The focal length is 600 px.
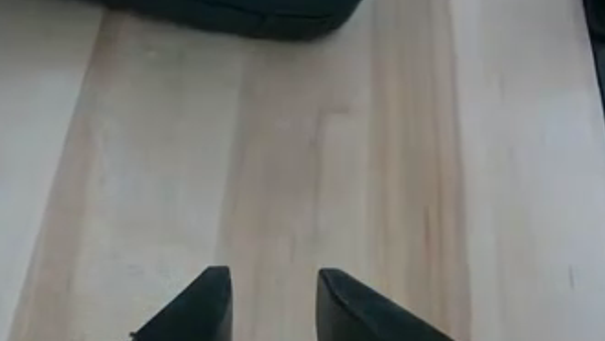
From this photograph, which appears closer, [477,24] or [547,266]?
[547,266]

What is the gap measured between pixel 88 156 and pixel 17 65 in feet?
0.115

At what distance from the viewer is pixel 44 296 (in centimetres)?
13.9

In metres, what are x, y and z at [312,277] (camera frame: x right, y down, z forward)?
(0.002, 0.030, 0.169)

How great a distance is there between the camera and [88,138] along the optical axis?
16.0 cm

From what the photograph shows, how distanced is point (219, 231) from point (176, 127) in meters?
0.034

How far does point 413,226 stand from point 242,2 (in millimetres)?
86

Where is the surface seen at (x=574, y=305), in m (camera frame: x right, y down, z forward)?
(0.084, 0.043, 0.198)

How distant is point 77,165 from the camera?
0.156 meters

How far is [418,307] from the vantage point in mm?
177

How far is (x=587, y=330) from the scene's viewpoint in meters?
0.195

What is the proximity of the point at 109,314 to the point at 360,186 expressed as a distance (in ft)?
0.280

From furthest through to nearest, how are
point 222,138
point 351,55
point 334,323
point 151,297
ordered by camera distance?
point 351,55
point 222,138
point 151,297
point 334,323

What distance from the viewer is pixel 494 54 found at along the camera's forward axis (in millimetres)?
234

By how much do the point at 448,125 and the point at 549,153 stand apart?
0.040 metres

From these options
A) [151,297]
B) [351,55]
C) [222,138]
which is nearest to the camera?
[151,297]

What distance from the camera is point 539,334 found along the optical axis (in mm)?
188

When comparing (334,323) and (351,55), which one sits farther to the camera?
(351,55)

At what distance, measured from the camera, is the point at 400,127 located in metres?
0.203

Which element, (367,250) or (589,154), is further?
(589,154)

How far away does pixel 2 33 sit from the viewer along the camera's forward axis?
0.163m

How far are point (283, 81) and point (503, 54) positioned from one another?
9.2cm

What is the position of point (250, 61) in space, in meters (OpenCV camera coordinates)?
(-0.017, -0.035, 0.192)
